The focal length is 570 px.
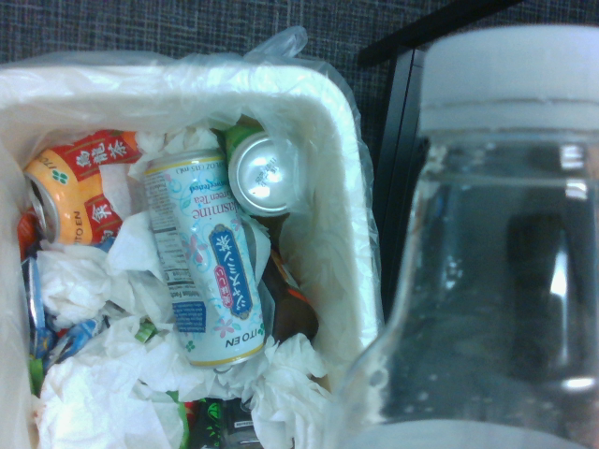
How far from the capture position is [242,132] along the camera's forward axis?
332mm

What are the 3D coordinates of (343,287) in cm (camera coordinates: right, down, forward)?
(2.5, 4.0, 32.9)

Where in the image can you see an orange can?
(69, 187)

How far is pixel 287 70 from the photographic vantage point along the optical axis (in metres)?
0.287

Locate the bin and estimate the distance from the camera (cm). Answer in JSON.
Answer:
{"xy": [343, 123], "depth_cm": 30.1}

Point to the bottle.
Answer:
[495,253]

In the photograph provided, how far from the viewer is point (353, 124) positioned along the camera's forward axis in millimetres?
304

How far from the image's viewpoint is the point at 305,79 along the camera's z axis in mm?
291

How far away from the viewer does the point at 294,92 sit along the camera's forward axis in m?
0.290

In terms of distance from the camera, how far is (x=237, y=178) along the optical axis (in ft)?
1.061

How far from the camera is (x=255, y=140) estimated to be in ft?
1.068

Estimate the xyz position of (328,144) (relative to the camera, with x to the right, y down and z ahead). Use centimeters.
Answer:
(1.5, -4.1, 31.0)

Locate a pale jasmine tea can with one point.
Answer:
(209, 271)

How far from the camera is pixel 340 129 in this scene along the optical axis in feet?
0.988
